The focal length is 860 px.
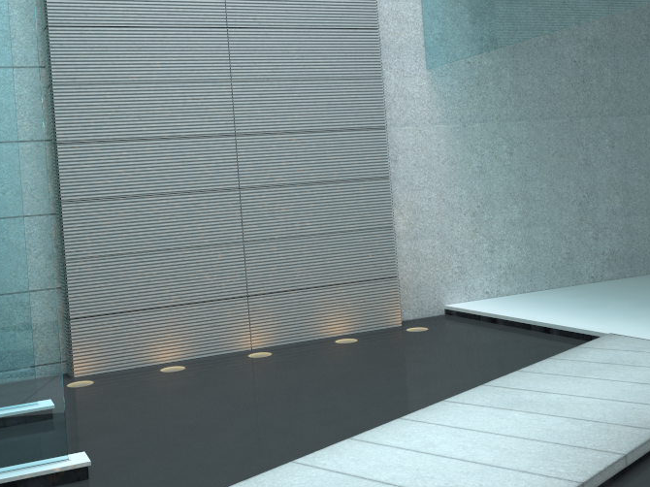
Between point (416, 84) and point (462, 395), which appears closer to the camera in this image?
point (462, 395)

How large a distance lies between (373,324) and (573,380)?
2.00m

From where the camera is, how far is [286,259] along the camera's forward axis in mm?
5080

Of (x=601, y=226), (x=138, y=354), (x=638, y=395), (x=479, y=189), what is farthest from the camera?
(x=601, y=226)

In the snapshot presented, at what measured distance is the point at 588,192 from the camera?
246 inches

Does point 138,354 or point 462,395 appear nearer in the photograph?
point 462,395

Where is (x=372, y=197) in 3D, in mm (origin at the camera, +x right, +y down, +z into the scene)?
(290, -285, 5293)

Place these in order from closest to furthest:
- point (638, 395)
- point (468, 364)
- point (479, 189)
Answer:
point (638, 395), point (468, 364), point (479, 189)

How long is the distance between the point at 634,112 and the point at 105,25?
3.97m

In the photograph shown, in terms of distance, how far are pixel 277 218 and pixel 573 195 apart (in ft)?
7.78

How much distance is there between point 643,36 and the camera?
21.1 feet

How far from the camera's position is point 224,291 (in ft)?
16.2

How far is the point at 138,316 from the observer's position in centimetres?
473

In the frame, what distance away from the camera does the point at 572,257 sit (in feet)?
20.3

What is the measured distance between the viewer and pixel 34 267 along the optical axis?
2.86 meters

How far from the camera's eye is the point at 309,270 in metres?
5.13

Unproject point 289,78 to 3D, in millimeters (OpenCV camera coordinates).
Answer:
(-211, -983, 5057)

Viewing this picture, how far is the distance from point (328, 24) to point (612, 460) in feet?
11.1

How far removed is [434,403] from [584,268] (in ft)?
10.2

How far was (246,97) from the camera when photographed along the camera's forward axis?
4.95 m

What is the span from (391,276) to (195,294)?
1.25 meters

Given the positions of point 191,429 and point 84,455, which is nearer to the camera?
point 84,455

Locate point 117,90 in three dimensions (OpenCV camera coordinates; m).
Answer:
(-1.13, -0.83, 4.64)
